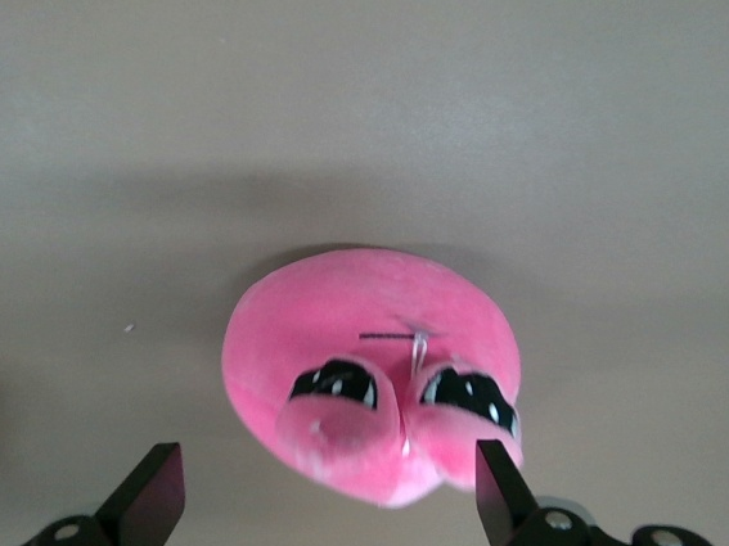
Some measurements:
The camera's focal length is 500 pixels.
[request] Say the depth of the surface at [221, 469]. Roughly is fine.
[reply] 42 centimetres
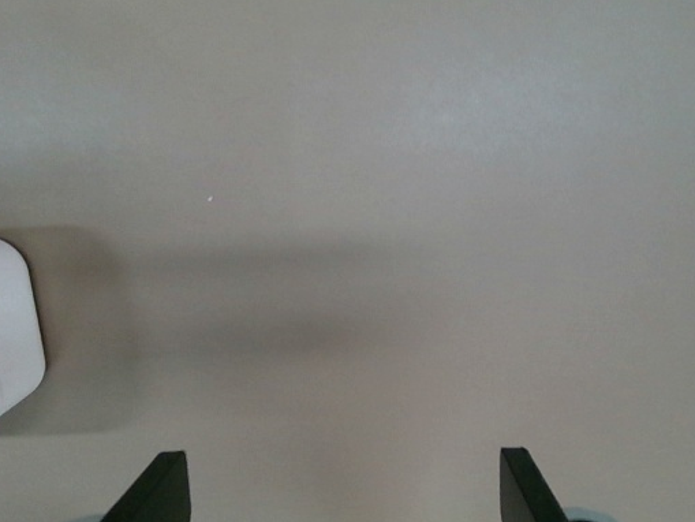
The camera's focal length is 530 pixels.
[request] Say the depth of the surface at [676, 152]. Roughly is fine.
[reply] 55 centimetres
